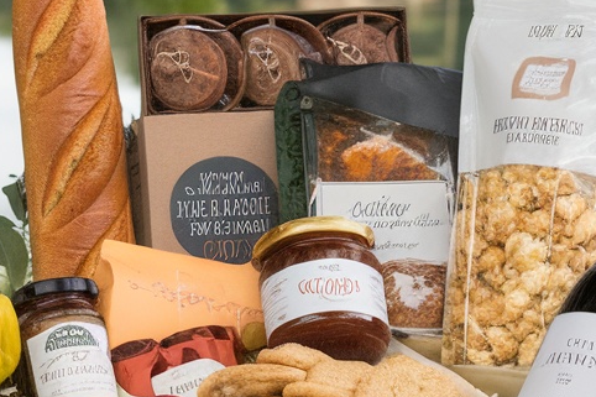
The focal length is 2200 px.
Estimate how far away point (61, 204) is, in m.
1.557
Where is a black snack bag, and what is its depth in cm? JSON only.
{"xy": [381, 171], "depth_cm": 158.6}
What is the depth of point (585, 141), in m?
1.521
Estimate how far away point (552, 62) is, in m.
1.525
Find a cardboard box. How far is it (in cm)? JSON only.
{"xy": [317, 19], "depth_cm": 170.9}
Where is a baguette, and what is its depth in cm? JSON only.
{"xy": [66, 114], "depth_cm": 156.2}
